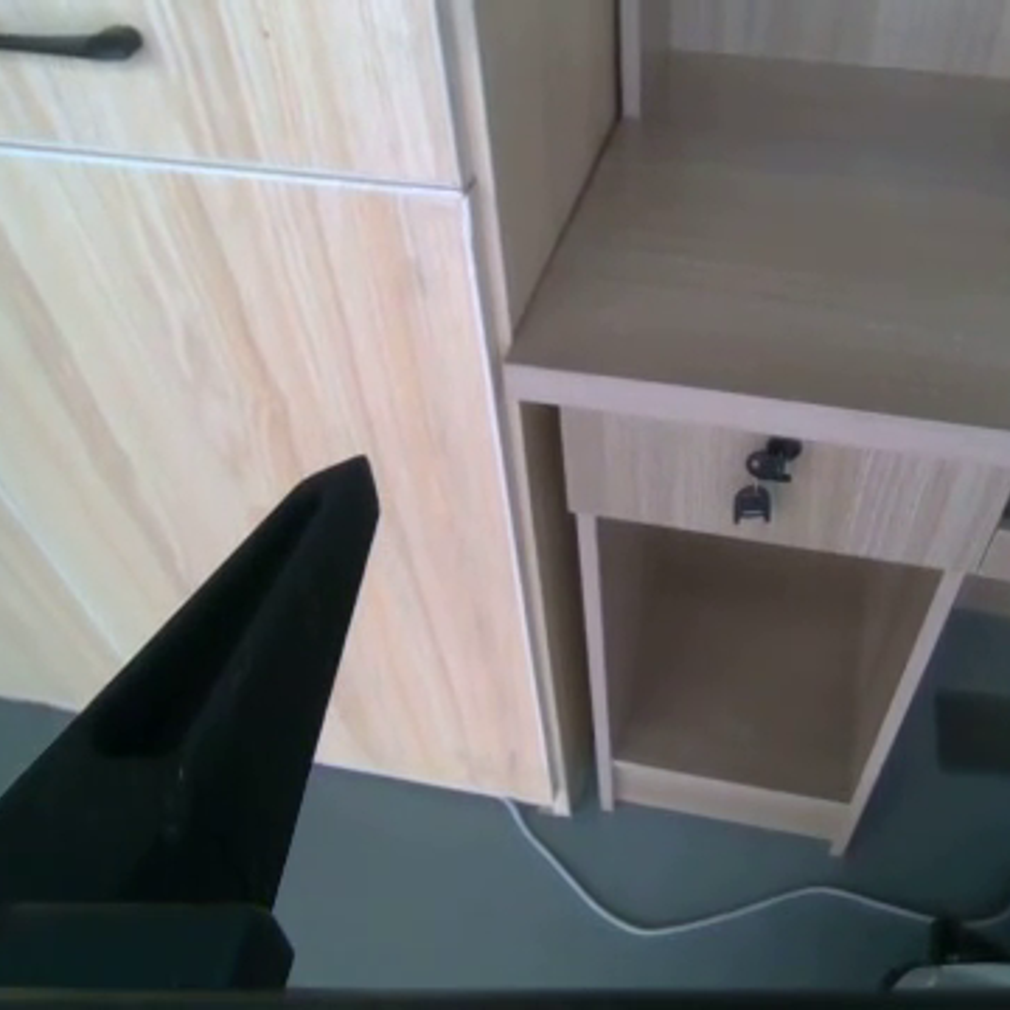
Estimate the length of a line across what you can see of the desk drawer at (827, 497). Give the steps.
True span ≈ 26.2 cm
Edge pixels: (565, 461), (979, 519)
Span in pixels = √((979 - 565)² + (519 - 461)²) = 418 px
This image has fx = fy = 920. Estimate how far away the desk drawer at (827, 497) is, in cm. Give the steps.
Distance from the camera = focal length · true span / span in pixels = 920 · 26.2 / 418 = 57.7 cm
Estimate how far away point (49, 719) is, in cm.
105.0
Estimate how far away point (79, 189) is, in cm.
47.5
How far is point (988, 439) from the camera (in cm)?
49.9
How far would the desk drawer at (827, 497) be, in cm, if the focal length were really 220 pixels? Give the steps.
Distance from the camera = focal length · true span / span in pixels = 220 · 26.2 / 418 = 13.8 cm
